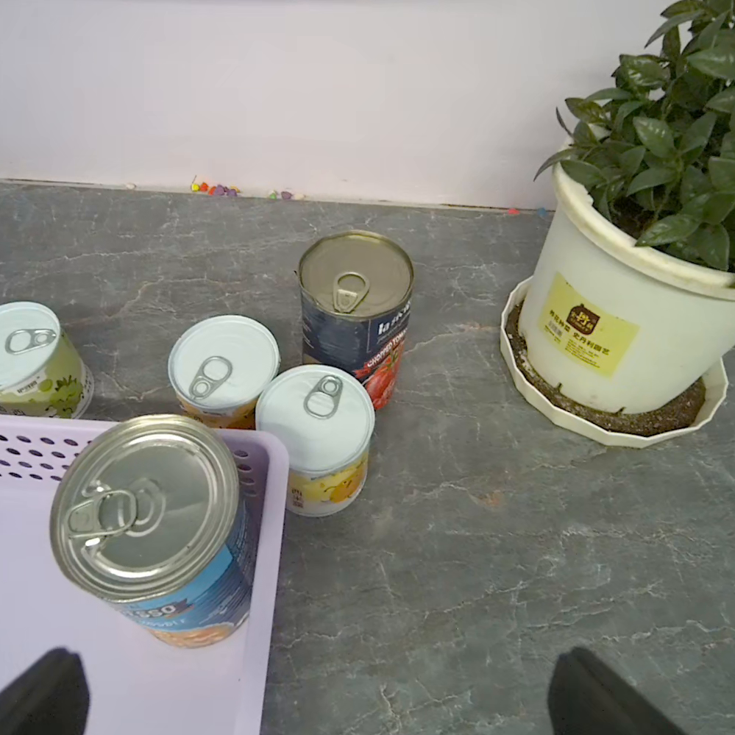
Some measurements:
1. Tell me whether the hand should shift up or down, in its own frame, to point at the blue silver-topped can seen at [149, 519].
down
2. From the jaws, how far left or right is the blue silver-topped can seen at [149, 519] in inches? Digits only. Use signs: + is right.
-2.9
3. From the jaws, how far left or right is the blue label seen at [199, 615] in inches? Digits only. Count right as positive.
-2.2
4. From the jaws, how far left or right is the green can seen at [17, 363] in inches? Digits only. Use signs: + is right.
-8.1
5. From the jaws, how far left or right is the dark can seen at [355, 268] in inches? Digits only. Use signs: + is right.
1.0
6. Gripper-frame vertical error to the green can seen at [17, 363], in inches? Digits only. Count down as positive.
1.7
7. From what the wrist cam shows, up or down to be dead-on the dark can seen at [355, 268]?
up
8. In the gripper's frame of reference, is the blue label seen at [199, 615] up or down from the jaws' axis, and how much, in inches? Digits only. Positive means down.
4.2
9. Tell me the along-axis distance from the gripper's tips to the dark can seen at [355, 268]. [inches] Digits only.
10.1
